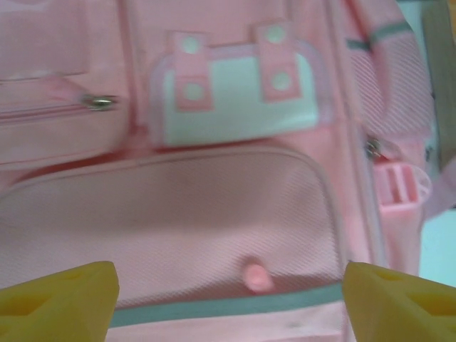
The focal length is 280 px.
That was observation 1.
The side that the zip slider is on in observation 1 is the left.
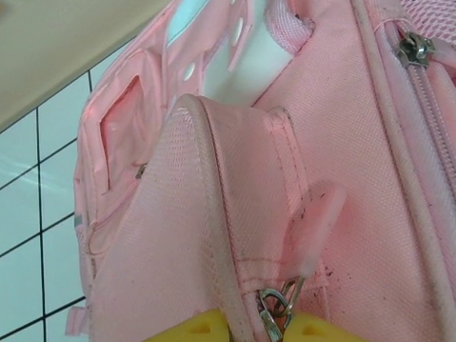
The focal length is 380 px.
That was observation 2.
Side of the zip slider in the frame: right.
